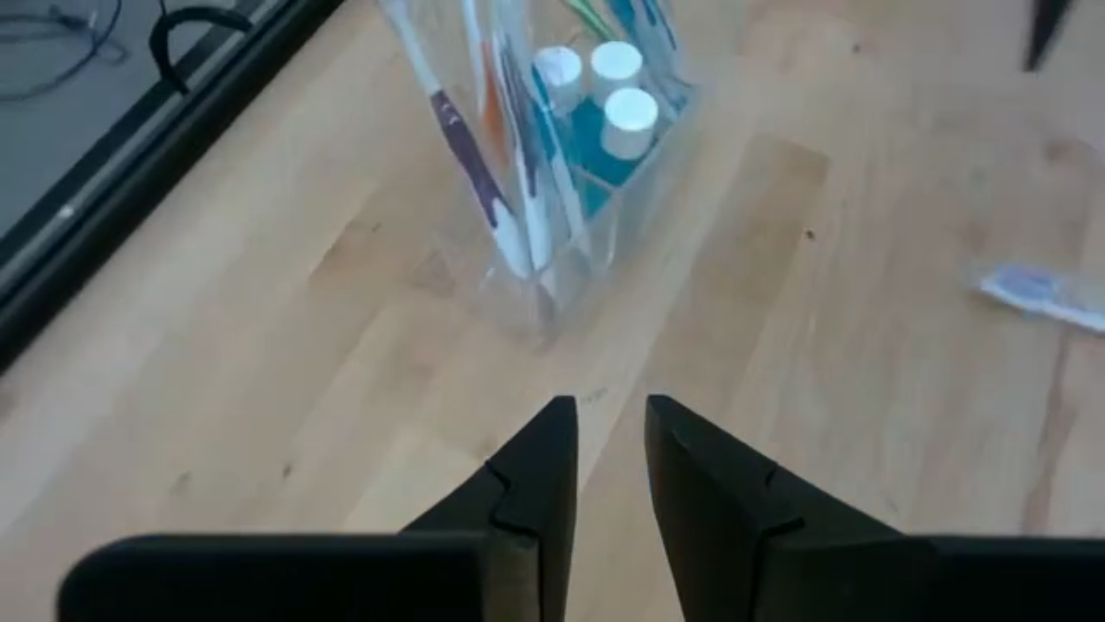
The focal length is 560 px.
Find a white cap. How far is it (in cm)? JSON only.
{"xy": [631, 109], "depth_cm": 23.0}
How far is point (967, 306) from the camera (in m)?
0.293
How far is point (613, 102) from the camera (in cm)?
23.1
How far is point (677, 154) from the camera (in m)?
0.334
